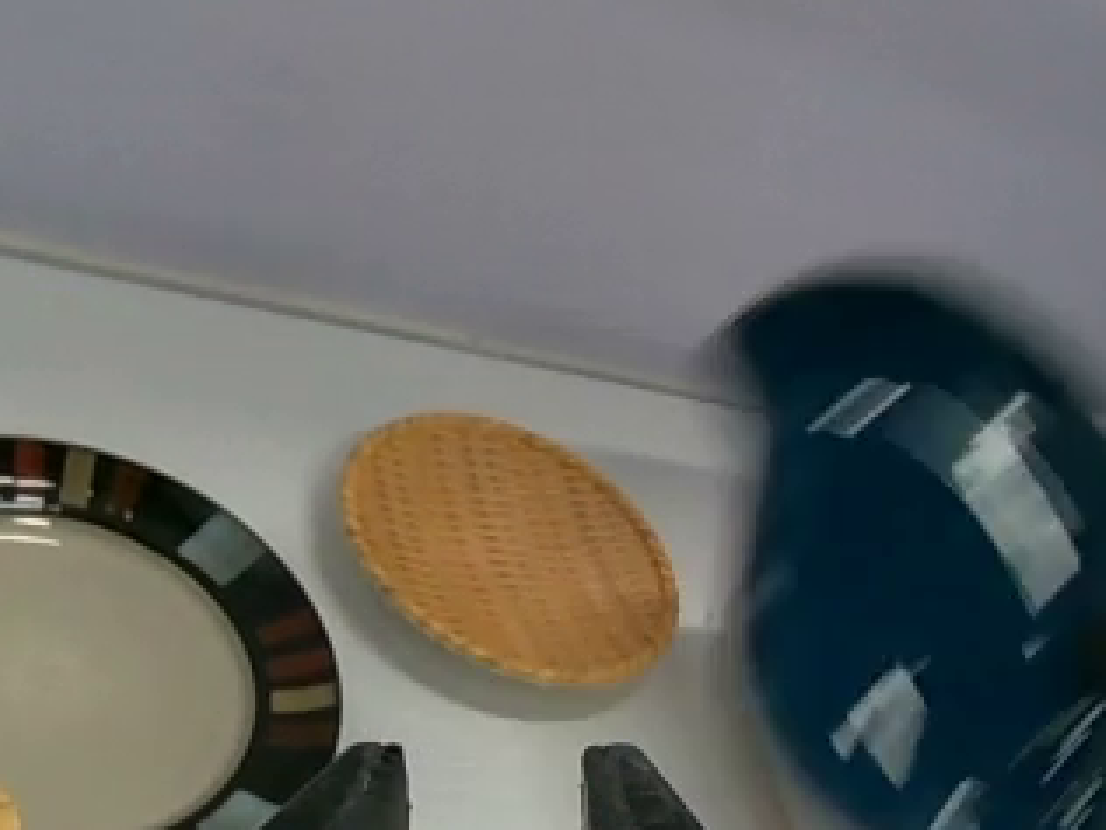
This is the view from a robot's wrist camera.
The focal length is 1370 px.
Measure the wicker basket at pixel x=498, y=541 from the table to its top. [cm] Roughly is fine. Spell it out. two centimetres
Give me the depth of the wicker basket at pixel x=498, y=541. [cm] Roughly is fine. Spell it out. sixty-seven centimetres
